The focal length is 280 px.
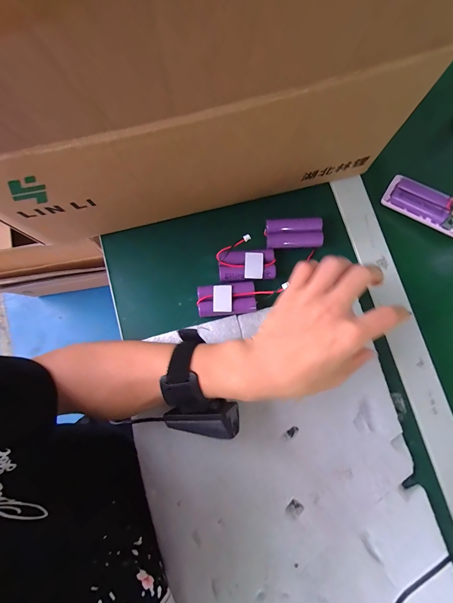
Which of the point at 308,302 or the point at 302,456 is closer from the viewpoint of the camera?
the point at 308,302

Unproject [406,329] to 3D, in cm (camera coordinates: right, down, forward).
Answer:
(21.5, 3.3, 33.1)

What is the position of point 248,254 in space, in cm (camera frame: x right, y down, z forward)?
(2.6, -5.5, 32.4)

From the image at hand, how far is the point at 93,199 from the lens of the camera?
257 millimetres

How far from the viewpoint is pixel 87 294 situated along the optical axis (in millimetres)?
1085

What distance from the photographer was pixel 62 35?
0.12 metres

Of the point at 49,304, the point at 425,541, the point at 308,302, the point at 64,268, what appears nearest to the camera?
the point at 308,302

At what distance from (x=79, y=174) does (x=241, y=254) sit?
17.5 centimetres

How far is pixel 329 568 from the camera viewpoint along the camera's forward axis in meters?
0.28

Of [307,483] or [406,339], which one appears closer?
[307,483]

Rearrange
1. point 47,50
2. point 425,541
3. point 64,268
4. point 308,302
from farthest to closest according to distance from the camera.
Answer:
point 64,268 → point 425,541 → point 308,302 → point 47,50

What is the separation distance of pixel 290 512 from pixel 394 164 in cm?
50.5

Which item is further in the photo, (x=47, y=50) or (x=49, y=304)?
(x=49, y=304)

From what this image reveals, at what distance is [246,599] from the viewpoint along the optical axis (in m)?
0.28

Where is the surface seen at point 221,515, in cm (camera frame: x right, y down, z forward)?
(-0.5, 22.2, 28.8)

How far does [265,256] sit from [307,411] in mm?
180

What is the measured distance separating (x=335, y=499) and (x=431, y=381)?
17.1 cm

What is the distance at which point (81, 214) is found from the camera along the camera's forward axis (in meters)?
0.28

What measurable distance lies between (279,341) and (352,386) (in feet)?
0.47

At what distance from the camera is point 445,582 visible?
276 mm

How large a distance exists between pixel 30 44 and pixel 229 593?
430mm

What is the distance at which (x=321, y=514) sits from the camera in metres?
0.29

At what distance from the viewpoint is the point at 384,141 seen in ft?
0.98
